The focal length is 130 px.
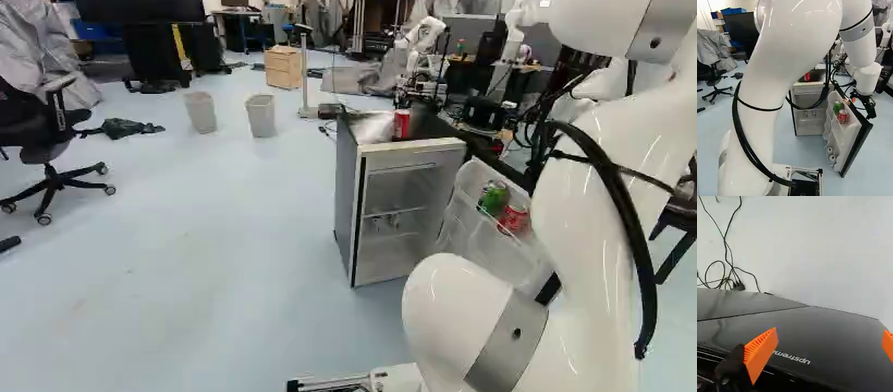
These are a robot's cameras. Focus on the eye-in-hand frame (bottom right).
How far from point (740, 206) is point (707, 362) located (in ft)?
4.465

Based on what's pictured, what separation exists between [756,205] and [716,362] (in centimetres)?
127.9

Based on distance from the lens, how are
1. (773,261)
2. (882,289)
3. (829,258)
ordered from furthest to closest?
(773,261) → (829,258) → (882,289)

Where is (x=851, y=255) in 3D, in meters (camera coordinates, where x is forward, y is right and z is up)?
(0.848, 0.377, 0.263)

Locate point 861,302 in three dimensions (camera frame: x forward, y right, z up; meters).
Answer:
(0.801, 0.435, -0.058)

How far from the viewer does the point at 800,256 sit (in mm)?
1014

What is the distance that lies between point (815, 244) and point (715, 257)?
0.909 m

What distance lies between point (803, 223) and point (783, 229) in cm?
16.6

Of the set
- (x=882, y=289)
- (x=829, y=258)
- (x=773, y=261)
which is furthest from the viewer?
(x=773, y=261)

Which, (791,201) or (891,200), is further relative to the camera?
(791,201)

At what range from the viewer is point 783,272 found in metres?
1.073

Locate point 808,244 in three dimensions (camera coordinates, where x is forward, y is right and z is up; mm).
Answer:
(992, 97, 354)

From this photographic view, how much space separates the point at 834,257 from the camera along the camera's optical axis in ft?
2.958

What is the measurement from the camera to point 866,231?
0.813 meters

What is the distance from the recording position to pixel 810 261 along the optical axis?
97.7 cm

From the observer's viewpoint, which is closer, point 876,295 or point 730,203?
point 876,295

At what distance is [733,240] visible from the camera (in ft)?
4.242

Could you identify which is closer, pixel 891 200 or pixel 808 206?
pixel 891 200

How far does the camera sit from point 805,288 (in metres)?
0.987

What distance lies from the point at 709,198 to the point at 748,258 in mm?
703

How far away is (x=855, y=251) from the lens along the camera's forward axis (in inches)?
32.99

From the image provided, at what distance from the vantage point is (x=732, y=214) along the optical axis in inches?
51.33

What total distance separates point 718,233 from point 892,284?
145.8cm
